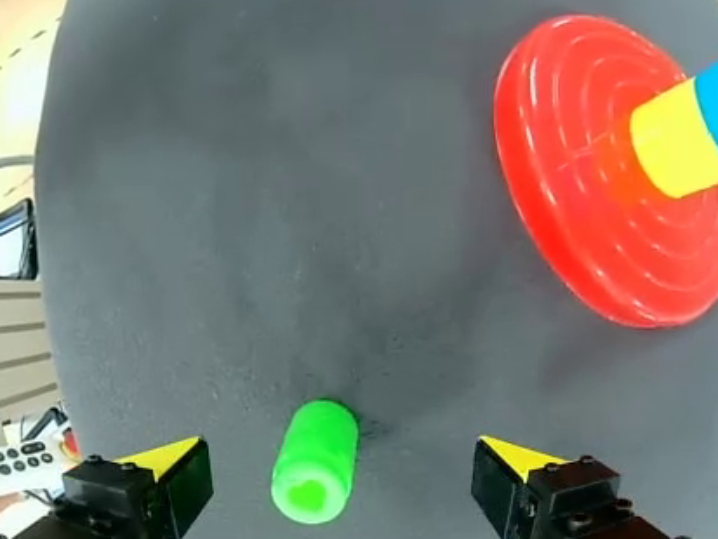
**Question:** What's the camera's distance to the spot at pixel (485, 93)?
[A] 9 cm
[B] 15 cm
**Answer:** B

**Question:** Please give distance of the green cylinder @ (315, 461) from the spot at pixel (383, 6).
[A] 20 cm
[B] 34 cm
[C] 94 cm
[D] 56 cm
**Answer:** A

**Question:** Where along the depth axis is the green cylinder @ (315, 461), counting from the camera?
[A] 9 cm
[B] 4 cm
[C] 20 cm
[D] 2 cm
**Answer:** A

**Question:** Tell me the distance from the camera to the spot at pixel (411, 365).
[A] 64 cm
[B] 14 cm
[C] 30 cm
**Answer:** B

